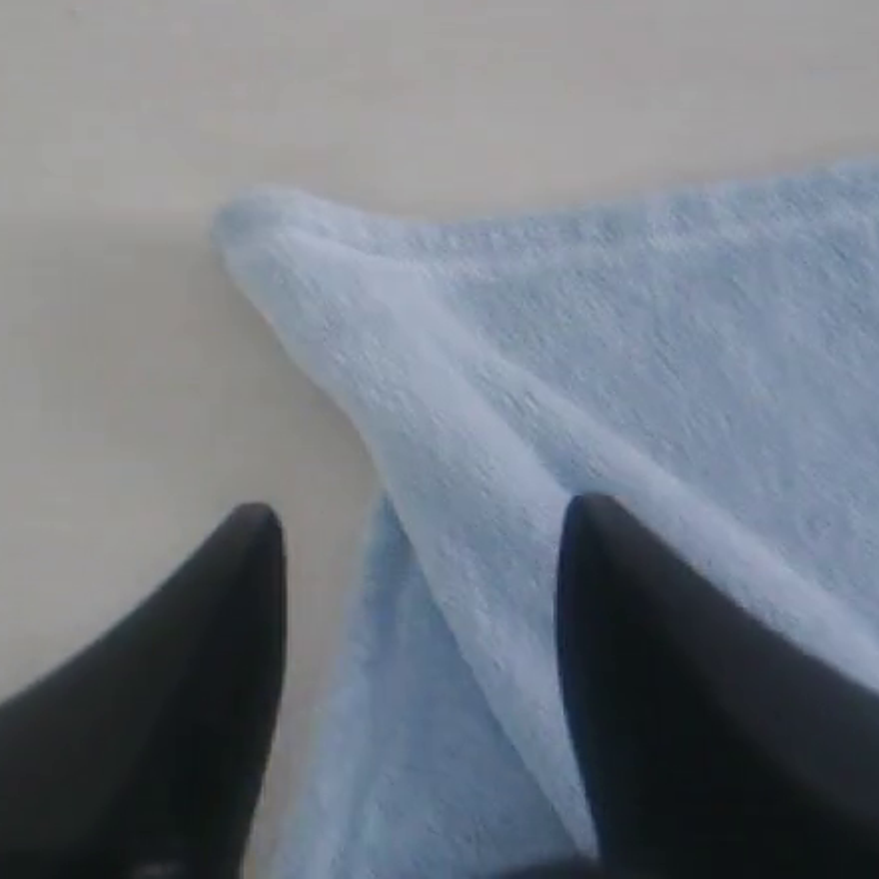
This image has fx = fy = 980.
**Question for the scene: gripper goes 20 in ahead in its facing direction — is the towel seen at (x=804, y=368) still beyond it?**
no

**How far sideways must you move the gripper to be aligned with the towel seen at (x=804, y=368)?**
right: 132 mm

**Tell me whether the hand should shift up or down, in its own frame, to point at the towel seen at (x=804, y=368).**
down

